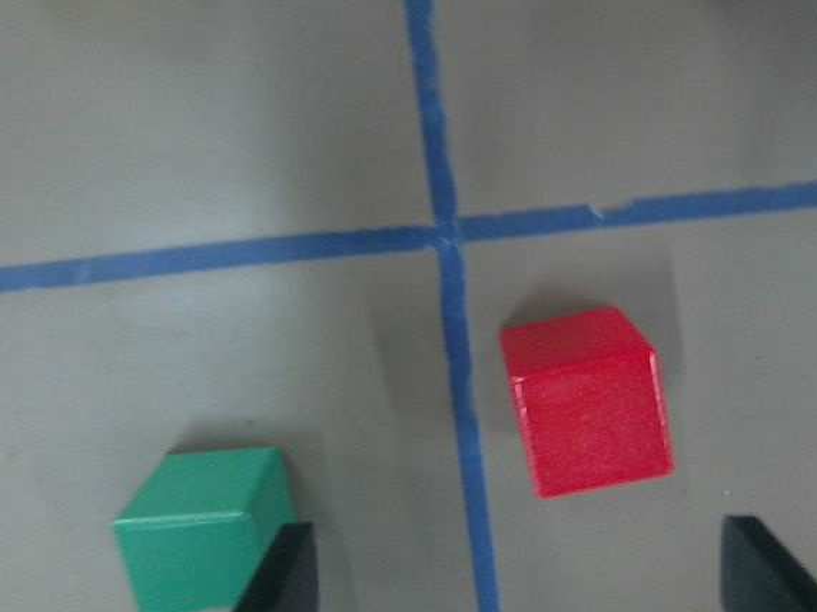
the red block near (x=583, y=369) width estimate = 0.049 m
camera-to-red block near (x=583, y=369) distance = 0.219 m
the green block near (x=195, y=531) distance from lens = 0.231 m
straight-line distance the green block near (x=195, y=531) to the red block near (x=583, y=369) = 0.145 m
